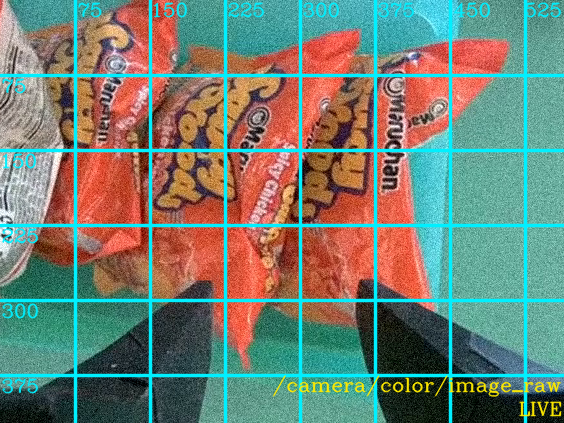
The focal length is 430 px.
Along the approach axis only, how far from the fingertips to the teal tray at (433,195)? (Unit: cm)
8.1cm.
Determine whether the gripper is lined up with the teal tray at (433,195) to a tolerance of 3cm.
Nope.
